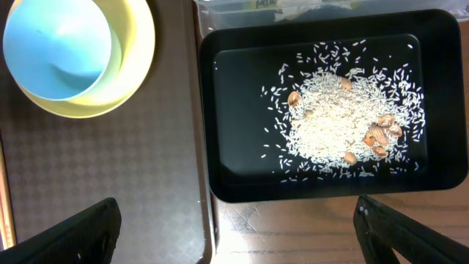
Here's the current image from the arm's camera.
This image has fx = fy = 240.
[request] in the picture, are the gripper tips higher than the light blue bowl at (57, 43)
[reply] No.
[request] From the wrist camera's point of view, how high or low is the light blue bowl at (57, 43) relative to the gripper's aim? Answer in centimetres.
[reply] Up 4.8 centimetres.
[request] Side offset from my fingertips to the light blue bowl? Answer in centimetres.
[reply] Left 22.0 centimetres.
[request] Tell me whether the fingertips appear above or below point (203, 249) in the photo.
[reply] Above.
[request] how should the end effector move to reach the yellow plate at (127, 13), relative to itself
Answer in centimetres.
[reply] Left 12.7 centimetres, up 8.2 centimetres, forward 24.3 centimetres.
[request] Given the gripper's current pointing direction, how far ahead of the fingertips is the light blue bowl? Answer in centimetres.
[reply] 24.0 centimetres.
